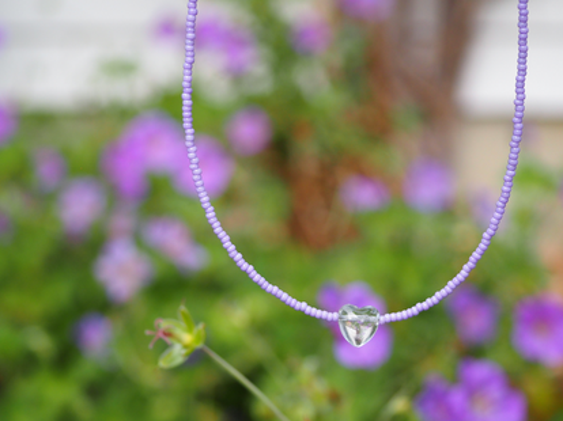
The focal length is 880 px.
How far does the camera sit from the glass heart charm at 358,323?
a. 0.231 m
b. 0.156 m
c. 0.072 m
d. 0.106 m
a

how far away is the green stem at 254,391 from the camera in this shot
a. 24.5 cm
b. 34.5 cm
a

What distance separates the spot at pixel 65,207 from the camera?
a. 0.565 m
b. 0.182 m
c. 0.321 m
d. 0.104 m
a

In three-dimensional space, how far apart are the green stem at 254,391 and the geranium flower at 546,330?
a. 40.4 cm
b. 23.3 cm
b

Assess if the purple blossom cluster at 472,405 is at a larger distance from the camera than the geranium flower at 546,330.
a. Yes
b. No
b

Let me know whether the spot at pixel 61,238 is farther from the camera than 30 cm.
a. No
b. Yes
b

